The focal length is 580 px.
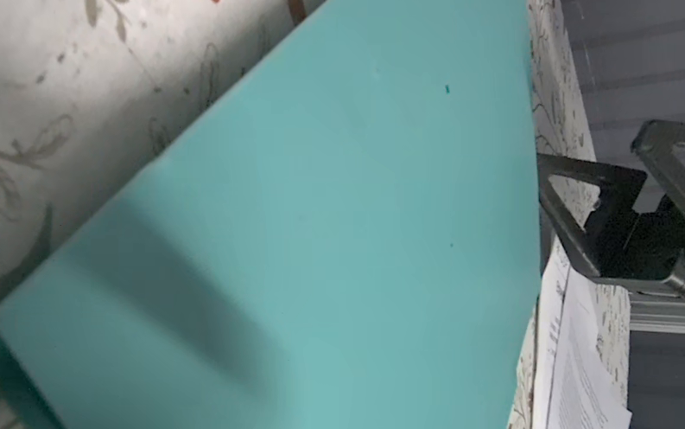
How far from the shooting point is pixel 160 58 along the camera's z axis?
120 millimetres

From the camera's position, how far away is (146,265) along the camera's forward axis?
10.2 centimetres

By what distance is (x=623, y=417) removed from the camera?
0.692 m

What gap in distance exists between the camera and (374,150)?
17.6 centimetres

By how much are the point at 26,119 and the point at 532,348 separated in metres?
0.370

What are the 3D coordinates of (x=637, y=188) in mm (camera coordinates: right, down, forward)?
(174, -14, 401)

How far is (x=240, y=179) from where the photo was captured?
12.6 centimetres

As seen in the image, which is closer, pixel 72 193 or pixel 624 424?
pixel 72 193

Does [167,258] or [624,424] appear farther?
[624,424]

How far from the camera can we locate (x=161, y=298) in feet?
0.344

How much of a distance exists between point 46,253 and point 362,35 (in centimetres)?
11.0

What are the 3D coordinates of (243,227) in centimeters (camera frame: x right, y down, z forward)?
(-2.3, 0.3, 12.6)

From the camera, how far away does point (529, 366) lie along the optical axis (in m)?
0.397

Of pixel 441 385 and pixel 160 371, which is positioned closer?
pixel 160 371

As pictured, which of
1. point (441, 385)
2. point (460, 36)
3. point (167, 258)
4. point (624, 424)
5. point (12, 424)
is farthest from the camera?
point (624, 424)

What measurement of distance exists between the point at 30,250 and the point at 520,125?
28.3 centimetres

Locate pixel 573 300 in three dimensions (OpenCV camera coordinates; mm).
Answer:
(178, 66, 511)

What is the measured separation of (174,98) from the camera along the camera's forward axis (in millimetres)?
123

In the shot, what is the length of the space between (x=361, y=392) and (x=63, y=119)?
10.6cm

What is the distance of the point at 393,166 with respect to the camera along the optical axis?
18.7cm

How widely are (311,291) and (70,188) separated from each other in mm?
66

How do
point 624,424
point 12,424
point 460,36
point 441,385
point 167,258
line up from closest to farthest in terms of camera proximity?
point 12,424, point 167,258, point 441,385, point 460,36, point 624,424

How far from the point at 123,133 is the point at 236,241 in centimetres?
3.2
